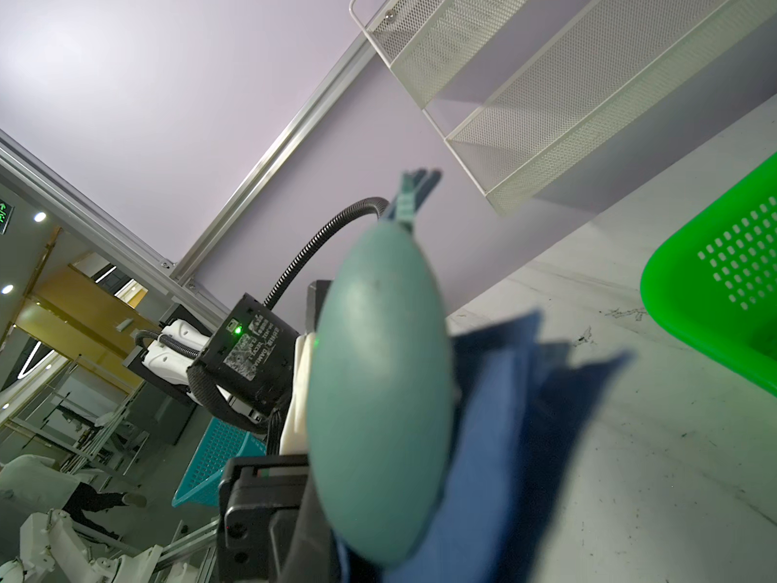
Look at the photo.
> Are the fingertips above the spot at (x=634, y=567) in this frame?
yes
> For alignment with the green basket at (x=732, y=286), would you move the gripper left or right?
right
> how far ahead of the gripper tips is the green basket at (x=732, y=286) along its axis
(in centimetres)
approx. 17.8 cm
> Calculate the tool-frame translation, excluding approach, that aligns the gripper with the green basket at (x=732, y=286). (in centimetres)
right 32.2 cm, then down 3.9 cm
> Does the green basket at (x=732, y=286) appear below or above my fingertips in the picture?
above
